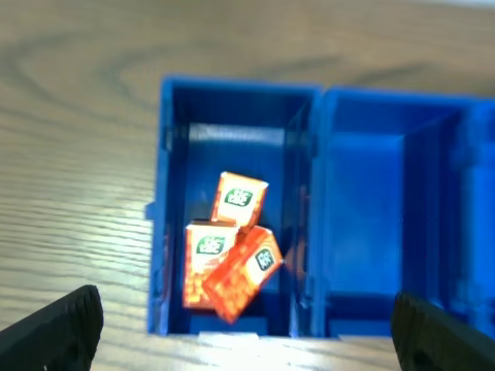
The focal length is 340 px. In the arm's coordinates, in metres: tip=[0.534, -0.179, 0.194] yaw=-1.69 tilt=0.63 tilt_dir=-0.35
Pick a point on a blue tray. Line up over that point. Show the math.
Blue tray: pixel (422, 200)
Spot straight below the gripper: (219, 265)
Offset right in the image ≈ 0.156 m
Offset up in the image ≈ 0.051 m
Image right, in the arm's axes = (cos(yaw), sin(yaw)) = (cos(-1.69), sin(-1.69)) = (-0.119, -0.993)
Image up, in the arm's axes = (-sin(yaw), cos(yaw)) = (0.993, -0.119)
Move = offset right × image right + offset up × image up = 0.156 × (-0.119, -0.993) + 0.051 × (0.993, -0.119) = (0.032, -0.161) m
Target = tip + move = (0.534, -0.179) + (0.032, -0.161) = (0.566, -0.340) m
Distance to move = √(0.032² + (-0.161)²) = 0.164 m
Lined up already (within 0.02 m)? 0.164 ≥ 0.02, so no
